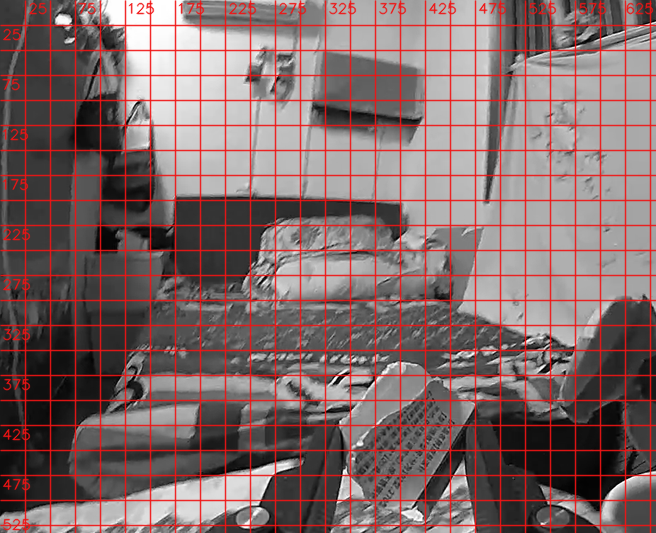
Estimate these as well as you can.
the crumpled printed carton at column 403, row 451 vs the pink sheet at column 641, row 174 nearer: crumpled printed carton
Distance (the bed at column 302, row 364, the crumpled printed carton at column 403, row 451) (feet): 3
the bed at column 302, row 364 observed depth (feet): 4
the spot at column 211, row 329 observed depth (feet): 5
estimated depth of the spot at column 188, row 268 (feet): 8
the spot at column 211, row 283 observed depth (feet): 8
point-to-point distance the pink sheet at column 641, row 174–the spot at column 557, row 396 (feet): 3
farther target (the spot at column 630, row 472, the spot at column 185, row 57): spot at column 185, row 57
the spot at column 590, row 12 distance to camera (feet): 4
